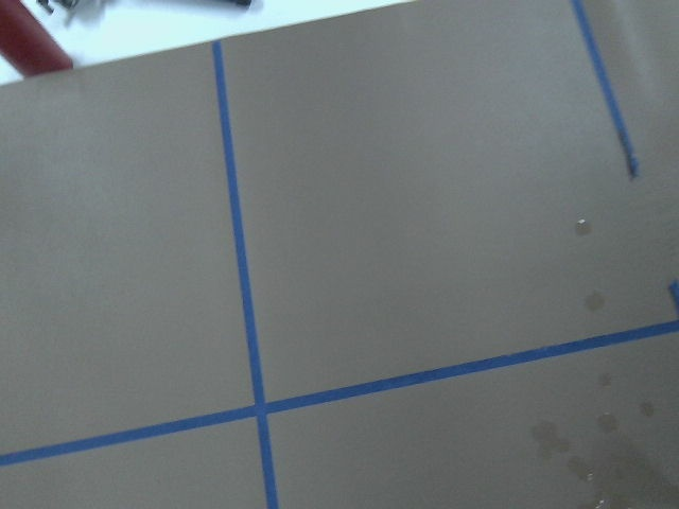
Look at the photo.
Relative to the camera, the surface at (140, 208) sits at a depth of 20.1 inches.
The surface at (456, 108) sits 20.6 inches from the camera.
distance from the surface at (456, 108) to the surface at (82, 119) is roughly 16.0 inches
